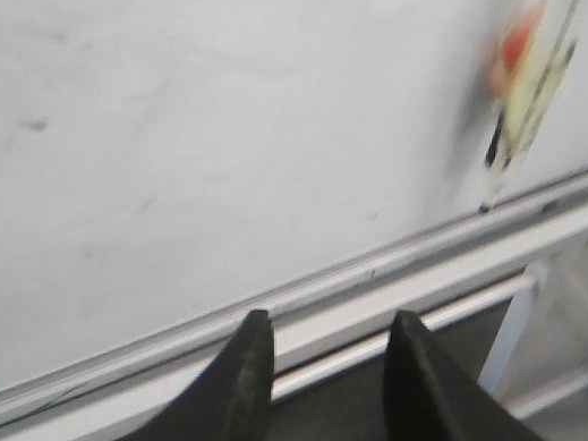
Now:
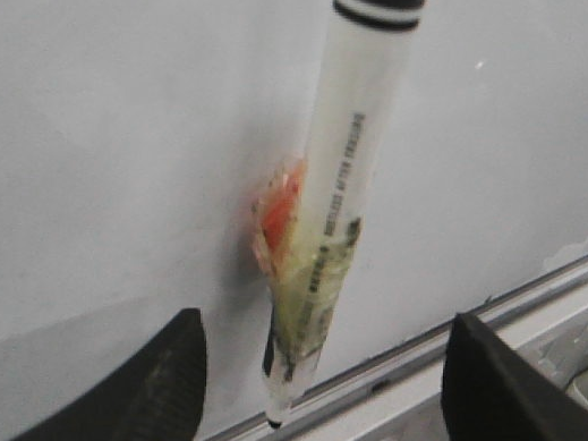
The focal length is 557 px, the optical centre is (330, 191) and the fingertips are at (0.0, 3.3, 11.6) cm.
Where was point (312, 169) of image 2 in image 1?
[550, 3]
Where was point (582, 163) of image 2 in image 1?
out of view
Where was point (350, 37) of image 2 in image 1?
out of view
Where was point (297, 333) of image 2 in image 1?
[518, 130]
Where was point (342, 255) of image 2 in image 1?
[558, 74]
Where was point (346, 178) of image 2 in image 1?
[574, 15]
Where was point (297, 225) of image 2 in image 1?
[533, 46]
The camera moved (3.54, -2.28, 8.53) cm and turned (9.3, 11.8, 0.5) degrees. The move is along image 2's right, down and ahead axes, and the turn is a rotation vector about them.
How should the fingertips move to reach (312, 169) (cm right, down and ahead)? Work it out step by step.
Same point in image 1: (550, 3)
Lens distortion: small
Without the rotation = (550, 3) rotated by (-9.3, -11.8, -0.5) degrees = (419, 106)
Disparity in x = 419 − 312 = 107 px
Pixels from centre = 419 − 330 = 89 px
Depth = (focal length × move right − pixels from centre × move ahead) / disparity = (557 × 3.54 − 89 × 8.53) / 107 = (1971.78 − 759.17) / 107 = 1212.61 / 107 = 11.3 cm
Right of the camera = (x − centre x) × depth / focal length = (312 − 330) × 11.3 / 557 = -0.4 cm
Down from the camera = (y − centre y) × depth / focal length = (169 − 191) × 11.3 / 557 = -0.4 cm
From the fingertips = (right, down, depth) − fingertips = (-0.4, -0.4, 11.3) − (0.0, 3.3, 11.6) = (-0.4, -3.7, -0.3) cm
Between the fingers? no
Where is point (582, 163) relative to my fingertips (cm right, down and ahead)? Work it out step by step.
Same point in image 1: out of view, so can't triangulate
Depth by eye ≈ 23.5 cm
Right of the camera = (x − centre x) × depth / focal length = (582 − 330) × 23.5 / 557 = 10.6 cm
Down from the camera = (y − centre y) × depth / focal length = (163 − 191) × 23.5 / 557 = -1.2 cm
From the fingertips = (right, down, depth) − fingertips = (10.6, -1.2, 23.5) − (0.0, 3.3, 11.6) = (10.6, -4.5, 11.9) cm
Between the fingers? no
